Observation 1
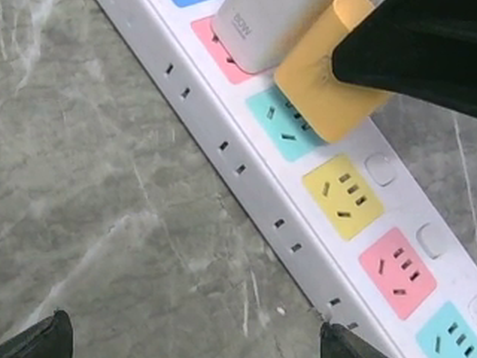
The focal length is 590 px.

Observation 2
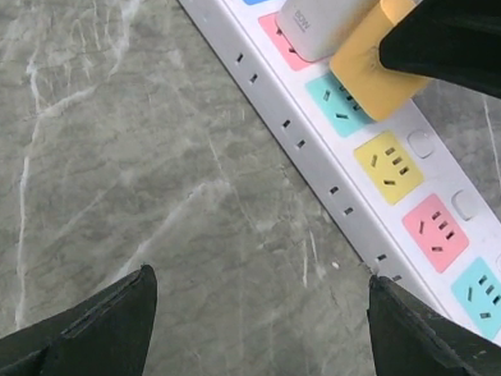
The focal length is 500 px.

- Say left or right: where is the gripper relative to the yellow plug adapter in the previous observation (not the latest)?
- Left
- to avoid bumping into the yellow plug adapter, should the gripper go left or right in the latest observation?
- Left
